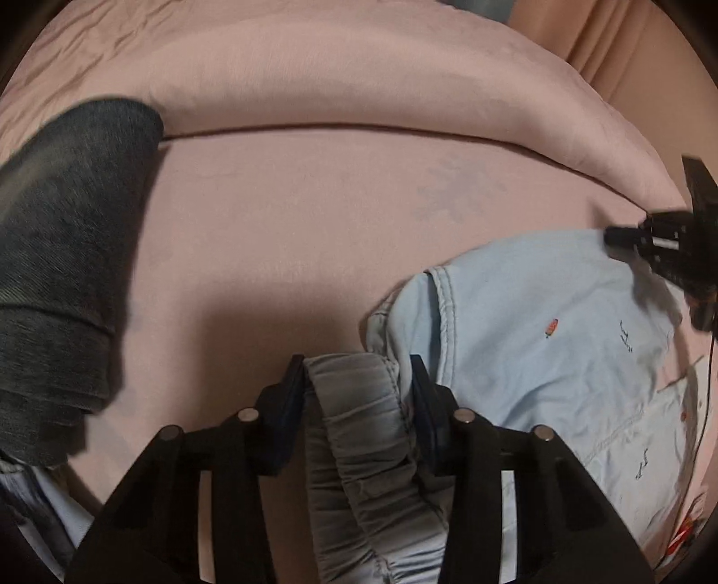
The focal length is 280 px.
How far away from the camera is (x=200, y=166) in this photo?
0.512ft

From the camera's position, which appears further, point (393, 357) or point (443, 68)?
point (443, 68)

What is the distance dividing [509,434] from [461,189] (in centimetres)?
16.3

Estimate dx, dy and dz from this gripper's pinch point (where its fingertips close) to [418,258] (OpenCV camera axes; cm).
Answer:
(3.2, -5.5, 1.4)

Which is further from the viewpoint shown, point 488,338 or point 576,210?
point 576,210

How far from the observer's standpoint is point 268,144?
17.2cm

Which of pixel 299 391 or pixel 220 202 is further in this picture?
pixel 220 202

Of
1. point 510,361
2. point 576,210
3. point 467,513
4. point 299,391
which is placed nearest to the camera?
point 467,513

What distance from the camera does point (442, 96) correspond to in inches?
6.56

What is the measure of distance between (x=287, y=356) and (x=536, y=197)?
22.9cm

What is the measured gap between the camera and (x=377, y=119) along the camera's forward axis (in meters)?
0.180

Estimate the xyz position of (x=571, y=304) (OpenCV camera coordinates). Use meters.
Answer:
(0.138, 0.006, 0.141)

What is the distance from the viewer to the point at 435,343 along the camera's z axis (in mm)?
122

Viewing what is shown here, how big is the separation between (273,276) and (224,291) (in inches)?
1.02

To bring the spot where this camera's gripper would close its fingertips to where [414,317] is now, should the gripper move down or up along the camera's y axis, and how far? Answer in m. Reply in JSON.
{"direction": "up", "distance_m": 0.025}

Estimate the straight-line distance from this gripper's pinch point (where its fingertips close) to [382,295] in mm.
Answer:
36

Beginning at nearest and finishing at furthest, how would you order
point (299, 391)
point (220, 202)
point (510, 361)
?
1. point (299, 391)
2. point (510, 361)
3. point (220, 202)

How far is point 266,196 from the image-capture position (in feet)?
0.495

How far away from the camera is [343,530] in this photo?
74 mm

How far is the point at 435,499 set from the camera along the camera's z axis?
81 mm

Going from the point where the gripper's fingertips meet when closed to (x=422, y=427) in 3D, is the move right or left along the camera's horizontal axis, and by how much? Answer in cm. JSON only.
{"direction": "right", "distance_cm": 2.1}

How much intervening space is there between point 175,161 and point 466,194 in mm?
216

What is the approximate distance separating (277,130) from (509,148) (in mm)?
219

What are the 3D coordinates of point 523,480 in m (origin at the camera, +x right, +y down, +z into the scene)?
(0.047, 0.053, 0.056)

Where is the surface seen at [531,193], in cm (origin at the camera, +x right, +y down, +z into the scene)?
(15.0, -8.9, 19.5)

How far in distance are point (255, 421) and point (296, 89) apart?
197 mm

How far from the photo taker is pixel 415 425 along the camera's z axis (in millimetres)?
90
